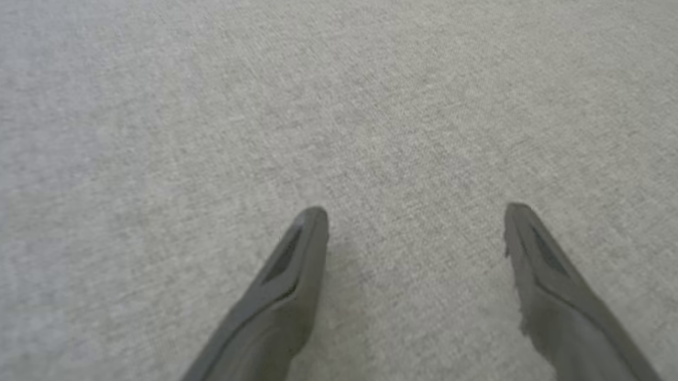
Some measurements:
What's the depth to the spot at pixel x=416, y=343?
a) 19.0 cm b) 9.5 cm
b
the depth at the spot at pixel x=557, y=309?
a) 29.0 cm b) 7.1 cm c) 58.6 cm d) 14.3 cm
b
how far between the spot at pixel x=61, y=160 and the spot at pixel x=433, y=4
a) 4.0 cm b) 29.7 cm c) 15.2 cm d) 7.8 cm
c
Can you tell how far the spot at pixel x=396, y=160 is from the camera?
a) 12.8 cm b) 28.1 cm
a
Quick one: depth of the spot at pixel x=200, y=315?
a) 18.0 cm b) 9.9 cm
b
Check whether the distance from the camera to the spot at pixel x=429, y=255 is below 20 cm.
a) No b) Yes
b
